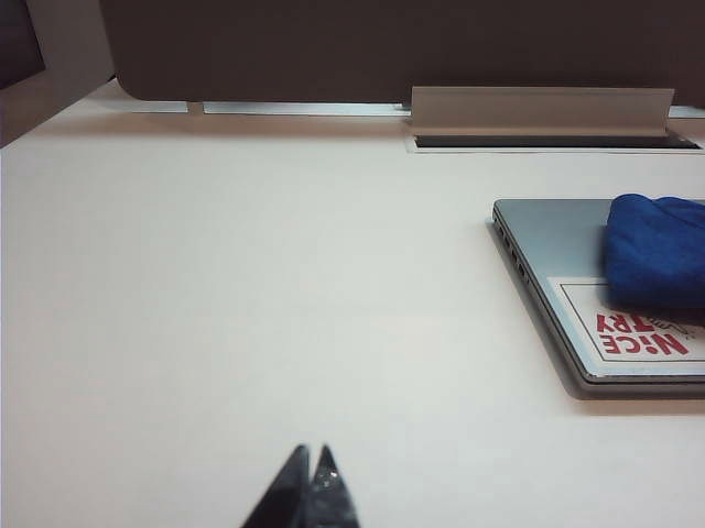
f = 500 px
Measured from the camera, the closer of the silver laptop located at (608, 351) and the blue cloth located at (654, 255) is the silver laptop.
